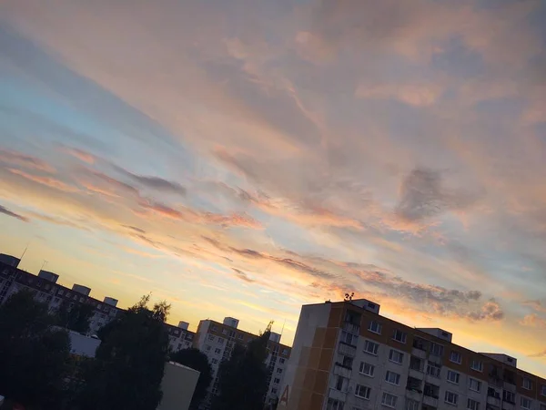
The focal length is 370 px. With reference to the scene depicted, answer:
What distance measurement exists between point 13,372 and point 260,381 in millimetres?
38978

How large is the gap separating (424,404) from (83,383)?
50706 millimetres

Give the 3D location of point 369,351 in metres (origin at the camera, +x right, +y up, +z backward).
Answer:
(14.69, -22.35, -56.19)

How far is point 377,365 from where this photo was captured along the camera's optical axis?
184 ft

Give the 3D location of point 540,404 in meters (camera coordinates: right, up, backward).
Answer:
(48.82, -36.51, -67.12)

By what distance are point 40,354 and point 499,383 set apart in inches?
2894

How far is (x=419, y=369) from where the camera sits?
191 feet

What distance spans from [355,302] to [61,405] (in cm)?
4695

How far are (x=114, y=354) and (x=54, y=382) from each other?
8.51 metres

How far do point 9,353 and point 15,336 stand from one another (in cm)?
250

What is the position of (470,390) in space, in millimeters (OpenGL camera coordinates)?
(32741, -30634, -60750)

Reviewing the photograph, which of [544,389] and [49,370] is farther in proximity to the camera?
[544,389]

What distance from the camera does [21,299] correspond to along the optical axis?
177 feet

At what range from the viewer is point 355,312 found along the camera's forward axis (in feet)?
188

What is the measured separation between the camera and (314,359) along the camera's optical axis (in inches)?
2245

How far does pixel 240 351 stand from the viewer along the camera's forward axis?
75375 millimetres

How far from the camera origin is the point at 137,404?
5103cm

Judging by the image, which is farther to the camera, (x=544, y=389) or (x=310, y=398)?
(x=544, y=389)

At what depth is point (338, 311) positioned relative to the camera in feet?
189

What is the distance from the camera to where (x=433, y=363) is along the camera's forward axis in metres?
59.5
